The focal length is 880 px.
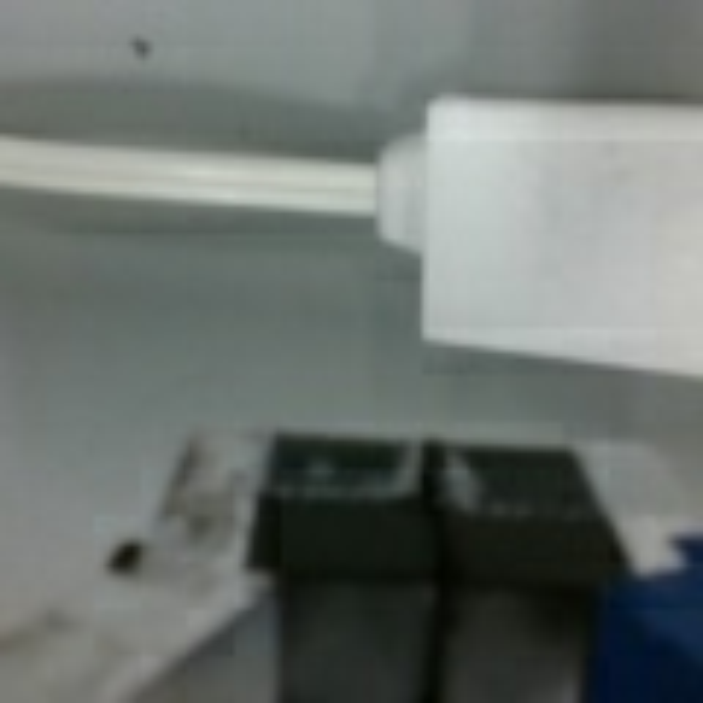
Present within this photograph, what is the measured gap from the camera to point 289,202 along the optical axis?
12.1 cm

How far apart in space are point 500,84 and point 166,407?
75 millimetres

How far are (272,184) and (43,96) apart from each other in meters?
0.036

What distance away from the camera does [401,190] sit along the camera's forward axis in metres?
0.115

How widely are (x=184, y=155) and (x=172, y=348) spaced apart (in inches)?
1.38

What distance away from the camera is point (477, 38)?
0.118 metres

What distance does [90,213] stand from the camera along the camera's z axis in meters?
0.135

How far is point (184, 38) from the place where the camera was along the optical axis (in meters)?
0.122

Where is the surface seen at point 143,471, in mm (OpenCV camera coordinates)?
(-42, 16, 157)

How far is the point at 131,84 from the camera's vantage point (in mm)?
125

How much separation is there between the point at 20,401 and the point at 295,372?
4.8 centimetres

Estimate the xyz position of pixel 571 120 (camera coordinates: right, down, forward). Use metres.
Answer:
(0.021, -0.029, 0.100)

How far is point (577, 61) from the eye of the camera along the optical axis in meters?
0.118

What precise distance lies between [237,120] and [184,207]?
0.054 feet

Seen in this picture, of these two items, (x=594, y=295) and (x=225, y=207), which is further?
(x=225, y=207)

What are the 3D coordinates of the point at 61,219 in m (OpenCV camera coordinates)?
(-0.049, -0.024, 0.136)

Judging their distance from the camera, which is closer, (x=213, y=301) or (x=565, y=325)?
(x=565, y=325)

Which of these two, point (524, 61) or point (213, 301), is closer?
point (524, 61)

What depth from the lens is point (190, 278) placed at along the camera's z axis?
0.139 m

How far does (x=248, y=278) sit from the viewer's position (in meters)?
0.138

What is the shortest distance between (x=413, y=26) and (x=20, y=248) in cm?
6.9
